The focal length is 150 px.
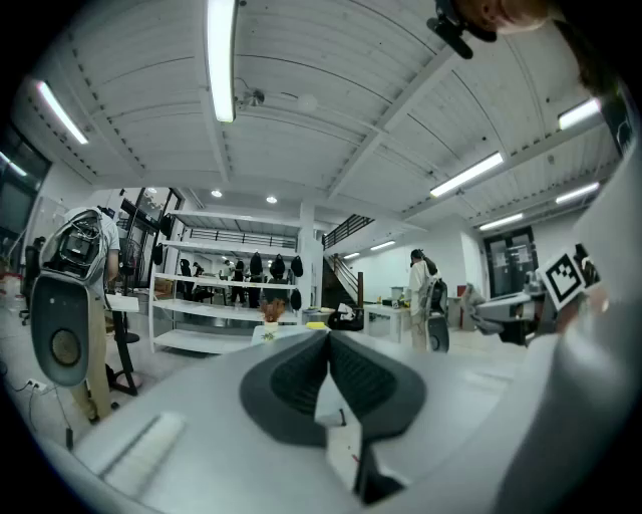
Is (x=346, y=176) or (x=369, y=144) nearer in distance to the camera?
(x=369, y=144)

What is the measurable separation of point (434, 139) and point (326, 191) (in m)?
2.118

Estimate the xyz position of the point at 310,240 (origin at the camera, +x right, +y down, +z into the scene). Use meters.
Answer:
(-0.251, -0.277, 2.567)

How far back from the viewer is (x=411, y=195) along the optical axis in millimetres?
2889

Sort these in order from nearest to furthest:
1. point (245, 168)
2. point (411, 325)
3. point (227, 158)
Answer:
point (411, 325)
point (227, 158)
point (245, 168)

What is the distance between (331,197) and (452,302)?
3.746 metres

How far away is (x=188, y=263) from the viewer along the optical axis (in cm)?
246.6

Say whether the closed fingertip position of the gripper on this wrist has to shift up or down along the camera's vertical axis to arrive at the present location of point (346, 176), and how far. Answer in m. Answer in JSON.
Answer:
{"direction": "up", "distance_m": 1.345}

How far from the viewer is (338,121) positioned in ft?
4.899

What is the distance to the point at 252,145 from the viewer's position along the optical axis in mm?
1795

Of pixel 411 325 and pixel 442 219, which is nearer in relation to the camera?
pixel 411 325

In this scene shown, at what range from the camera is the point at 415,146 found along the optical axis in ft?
5.494

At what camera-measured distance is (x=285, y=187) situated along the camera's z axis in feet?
8.859

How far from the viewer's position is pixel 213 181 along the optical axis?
2.234 meters

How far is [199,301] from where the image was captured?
241.7cm

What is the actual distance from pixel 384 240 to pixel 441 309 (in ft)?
13.910

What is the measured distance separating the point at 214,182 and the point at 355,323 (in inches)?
137.97

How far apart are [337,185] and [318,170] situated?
16.71 inches

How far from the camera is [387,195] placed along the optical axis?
9.893 ft

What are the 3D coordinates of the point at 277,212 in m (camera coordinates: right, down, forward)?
(-1.432, -1.330, 4.322)

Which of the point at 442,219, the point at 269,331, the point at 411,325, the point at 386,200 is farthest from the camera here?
the point at 442,219

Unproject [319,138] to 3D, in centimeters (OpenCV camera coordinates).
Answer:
(-7.7, -161.9, 175.2)

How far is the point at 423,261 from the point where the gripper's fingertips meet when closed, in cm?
182.4

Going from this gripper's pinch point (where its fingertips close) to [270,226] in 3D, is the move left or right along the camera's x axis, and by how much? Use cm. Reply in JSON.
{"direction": "left", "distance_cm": 80.9}

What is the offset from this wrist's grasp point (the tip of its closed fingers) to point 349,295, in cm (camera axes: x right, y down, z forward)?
(89.8, 139.7, 534.0)

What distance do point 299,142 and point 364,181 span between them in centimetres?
137.2

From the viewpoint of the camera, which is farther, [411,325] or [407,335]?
[407,335]
